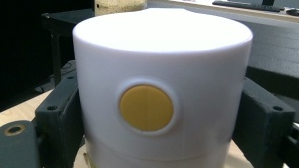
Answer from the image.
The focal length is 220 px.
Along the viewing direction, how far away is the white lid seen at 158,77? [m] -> 0.057 meters.
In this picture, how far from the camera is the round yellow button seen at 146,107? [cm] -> 6.0 centimeters.
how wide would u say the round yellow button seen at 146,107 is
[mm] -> 15 millimeters.
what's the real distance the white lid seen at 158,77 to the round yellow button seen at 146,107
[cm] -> 1.0 centimeters.
